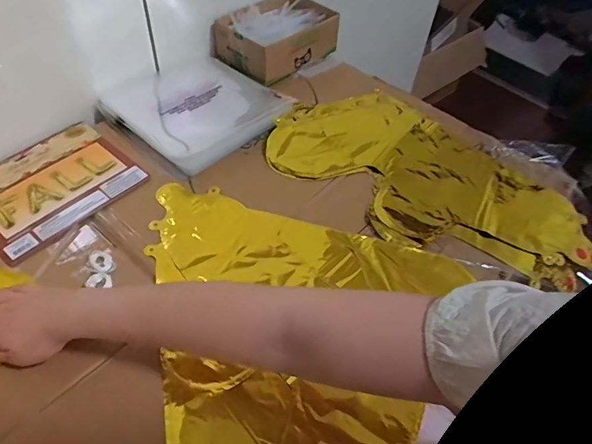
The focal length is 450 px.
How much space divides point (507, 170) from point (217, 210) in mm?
456

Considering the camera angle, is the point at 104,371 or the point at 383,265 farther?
the point at 383,265

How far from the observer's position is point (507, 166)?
0.719 metres

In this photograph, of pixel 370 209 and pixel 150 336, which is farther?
pixel 370 209

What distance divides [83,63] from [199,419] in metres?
0.531

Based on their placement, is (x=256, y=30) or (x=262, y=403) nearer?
(x=262, y=403)

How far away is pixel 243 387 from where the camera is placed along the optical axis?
0.442m

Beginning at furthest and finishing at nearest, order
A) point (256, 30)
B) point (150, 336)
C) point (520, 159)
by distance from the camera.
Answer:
point (256, 30) → point (520, 159) → point (150, 336)

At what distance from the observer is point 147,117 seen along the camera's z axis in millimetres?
756

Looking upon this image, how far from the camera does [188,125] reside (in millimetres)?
789

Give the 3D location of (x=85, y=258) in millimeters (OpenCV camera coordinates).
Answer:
(-241, 42, 511)

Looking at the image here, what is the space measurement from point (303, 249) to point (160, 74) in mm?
413

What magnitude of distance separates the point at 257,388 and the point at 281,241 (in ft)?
0.585

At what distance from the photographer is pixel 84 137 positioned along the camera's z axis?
0.644 metres

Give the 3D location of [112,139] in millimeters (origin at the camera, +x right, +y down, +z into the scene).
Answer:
(-265, -119, 645)

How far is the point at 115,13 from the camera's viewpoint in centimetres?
65.2

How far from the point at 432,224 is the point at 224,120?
40.6cm

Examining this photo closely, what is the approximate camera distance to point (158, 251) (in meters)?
0.531

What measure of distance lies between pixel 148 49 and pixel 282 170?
0.301m

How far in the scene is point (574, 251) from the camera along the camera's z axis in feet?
2.055

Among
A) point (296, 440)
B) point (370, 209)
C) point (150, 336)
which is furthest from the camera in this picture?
point (370, 209)

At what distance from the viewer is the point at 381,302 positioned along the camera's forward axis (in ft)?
1.089

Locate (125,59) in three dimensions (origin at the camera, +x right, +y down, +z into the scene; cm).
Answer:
(-26.5, -25.3, 69.6)
